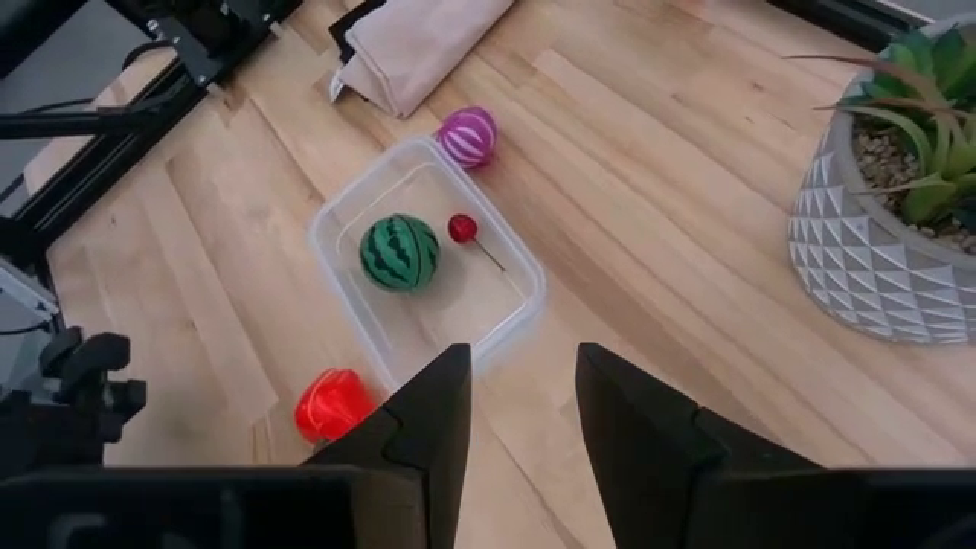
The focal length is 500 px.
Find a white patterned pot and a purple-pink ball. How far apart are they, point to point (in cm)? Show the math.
White patterned pot: pixel (886, 279), depth ≈ 23.3 cm
Purple-pink ball: pixel (468, 130), depth ≈ 40.3 cm
Offset in the image plane ≈ 23.8 cm
Depth offset = 40.3 - 23.3 = 17.0 cm
Total distance = √(offset in the image plane² + depth offset²) = √(23.8² + 17.0²) = 29.2 cm
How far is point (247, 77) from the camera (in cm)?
59.7
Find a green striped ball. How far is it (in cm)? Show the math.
Location: (398, 246)
Edges: (360, 253), (438, 253)
Size in pixels = 438 - 360 = 78 px
Real size ≈ 5.8 cm
Depth = focal length · real size / size in pixels = 500 · 5.8 / 78 = 37.2 cm
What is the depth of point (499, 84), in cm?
46.2
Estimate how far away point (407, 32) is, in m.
0.493
